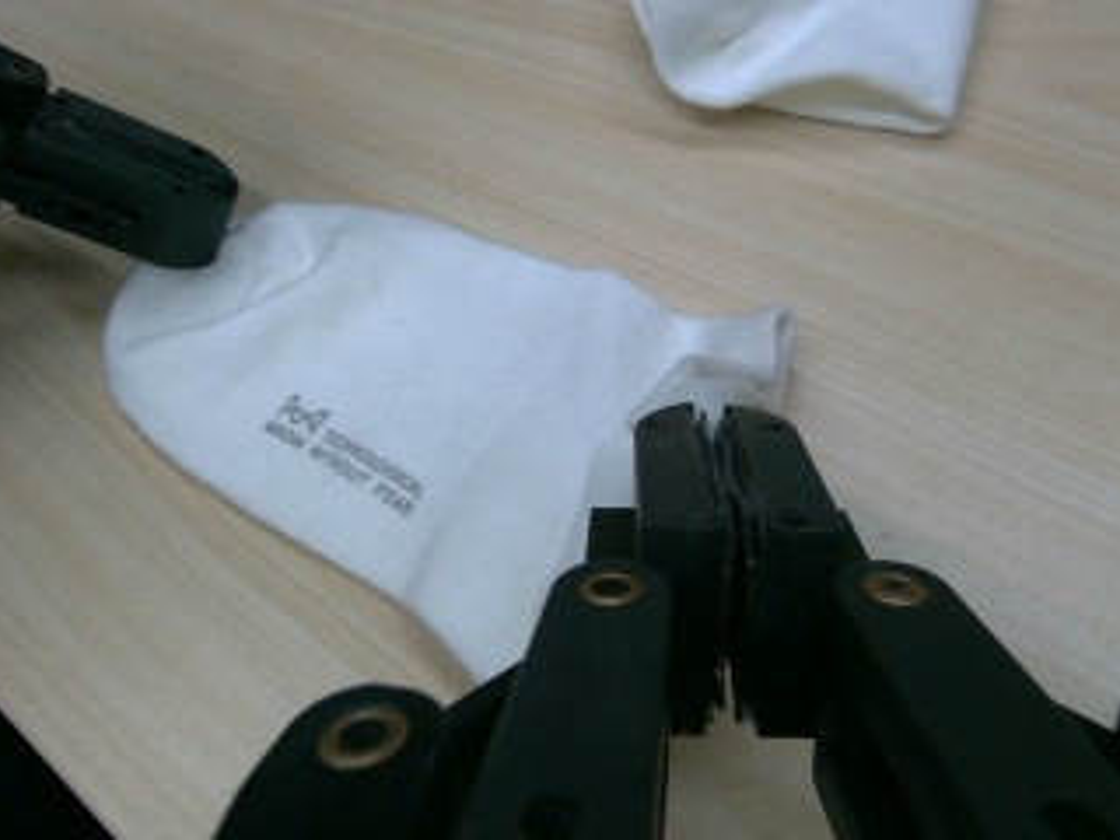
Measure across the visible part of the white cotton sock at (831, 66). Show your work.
Actual span ≈ 7.5 cm
Endpoints: (656, 66), (967, 66)
Span in the image = 967 − 656 = 311 px
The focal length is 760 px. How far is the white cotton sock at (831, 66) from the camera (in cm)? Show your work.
Depth = focal length × actual span / span in the image = 760 × 7.5 / 311 = 18.3 cm
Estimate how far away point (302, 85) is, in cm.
23.0
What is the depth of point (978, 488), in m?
0.139
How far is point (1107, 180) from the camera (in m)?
0.171
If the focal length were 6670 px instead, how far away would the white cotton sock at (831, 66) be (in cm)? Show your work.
Depth = focal length × actual span / span in the image = 6670 × 7.5 / 311 = 160.9 cm
